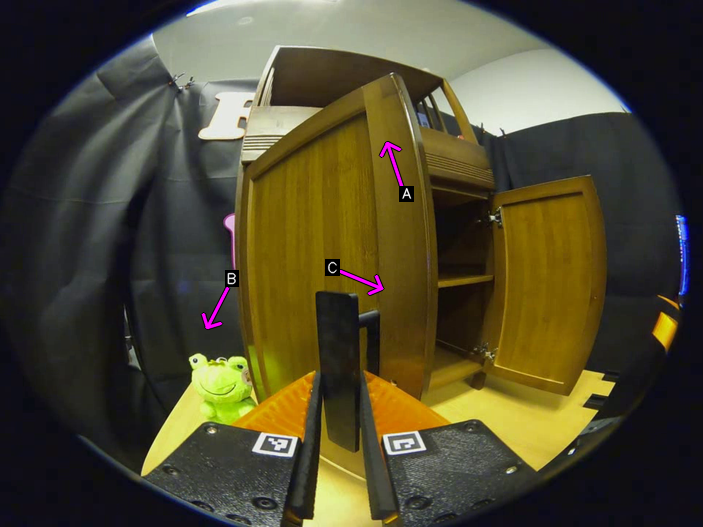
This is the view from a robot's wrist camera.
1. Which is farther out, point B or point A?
point B
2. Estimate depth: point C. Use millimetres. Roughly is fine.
approx. 150 millimeters
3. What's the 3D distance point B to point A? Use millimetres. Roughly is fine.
approx. 707 millimeters
